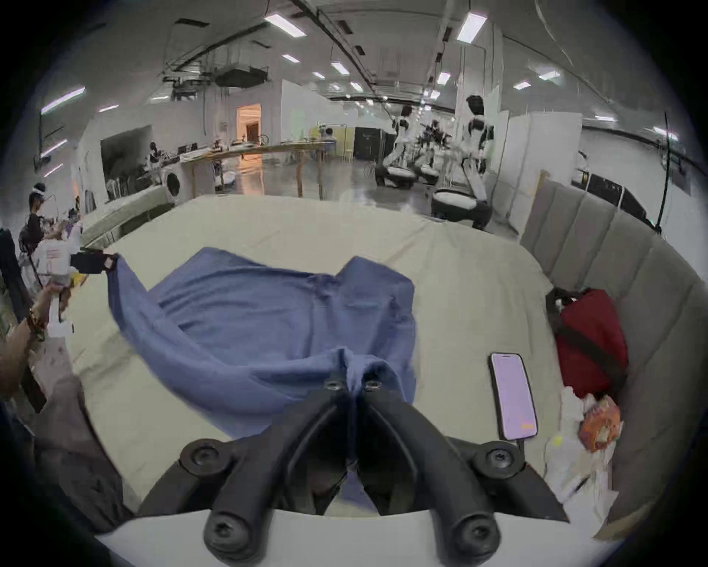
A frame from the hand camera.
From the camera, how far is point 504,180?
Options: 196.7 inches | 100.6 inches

100.6 inches

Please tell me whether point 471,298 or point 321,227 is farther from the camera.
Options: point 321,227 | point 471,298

point 321,227

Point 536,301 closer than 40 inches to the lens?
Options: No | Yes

Yes

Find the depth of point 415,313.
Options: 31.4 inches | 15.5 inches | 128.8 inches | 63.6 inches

15.5 inches

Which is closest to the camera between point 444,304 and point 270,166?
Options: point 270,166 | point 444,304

point 444,304

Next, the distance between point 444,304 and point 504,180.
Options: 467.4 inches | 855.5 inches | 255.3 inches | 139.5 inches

139.5 inches

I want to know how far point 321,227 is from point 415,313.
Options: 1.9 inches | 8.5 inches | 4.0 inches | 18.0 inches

18.0 inches

